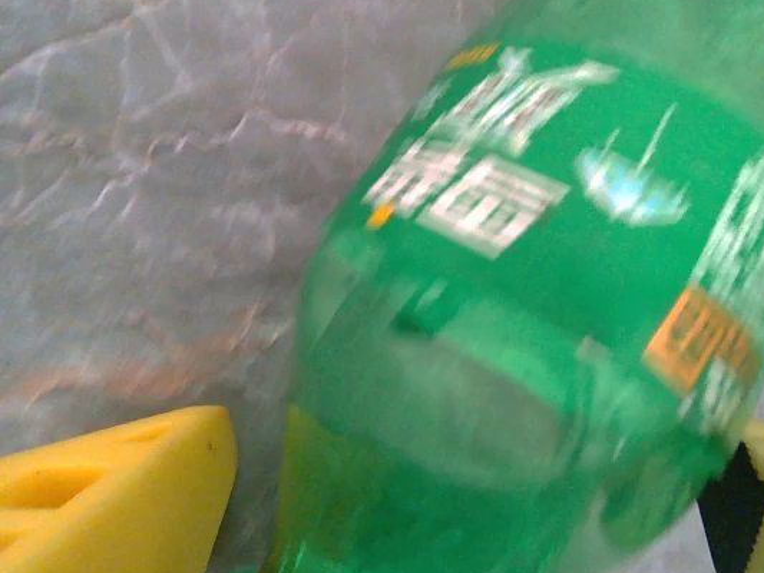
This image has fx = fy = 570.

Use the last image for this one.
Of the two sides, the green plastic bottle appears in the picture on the right.
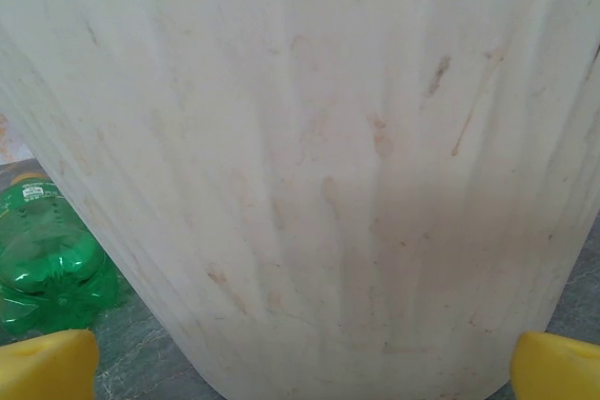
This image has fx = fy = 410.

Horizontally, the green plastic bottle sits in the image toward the left.
